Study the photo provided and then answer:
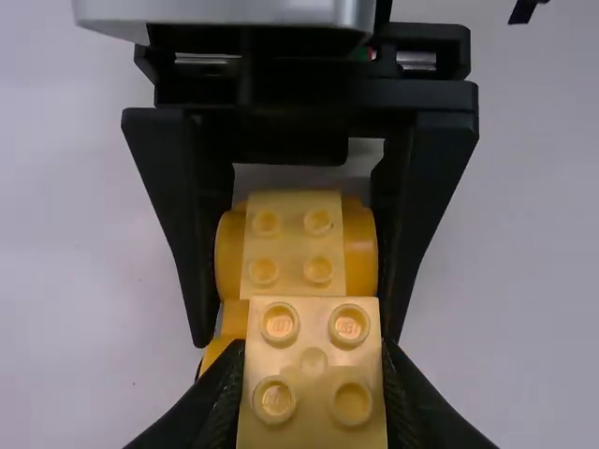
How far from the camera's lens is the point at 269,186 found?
0.18 meters

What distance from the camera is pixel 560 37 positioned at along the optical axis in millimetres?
221

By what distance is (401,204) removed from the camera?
109mm

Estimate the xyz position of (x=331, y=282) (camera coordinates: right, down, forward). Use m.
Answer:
(0.007, 0.016, 0.110)

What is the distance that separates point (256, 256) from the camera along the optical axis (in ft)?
0.38

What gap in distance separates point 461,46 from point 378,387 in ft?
0.32

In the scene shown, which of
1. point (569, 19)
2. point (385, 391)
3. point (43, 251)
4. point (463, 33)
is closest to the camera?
point (385, 391)

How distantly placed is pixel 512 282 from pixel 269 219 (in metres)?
0.10

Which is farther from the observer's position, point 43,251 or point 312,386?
point 43,251

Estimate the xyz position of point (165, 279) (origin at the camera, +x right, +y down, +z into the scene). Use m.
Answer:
(-0.061, 0.022, 0.157)

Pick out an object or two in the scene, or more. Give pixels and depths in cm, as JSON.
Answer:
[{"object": "pale yellow brick", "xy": [314, 375], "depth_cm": 8.4}]

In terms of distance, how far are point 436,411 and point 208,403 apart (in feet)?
0.12

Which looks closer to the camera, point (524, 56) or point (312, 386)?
point (312, 386)

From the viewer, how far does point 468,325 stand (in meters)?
0.14

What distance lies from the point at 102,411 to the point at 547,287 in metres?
0.18

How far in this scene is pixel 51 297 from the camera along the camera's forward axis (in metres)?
0.15

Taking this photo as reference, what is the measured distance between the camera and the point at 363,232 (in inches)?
4.73

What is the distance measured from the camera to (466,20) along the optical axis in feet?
0.77
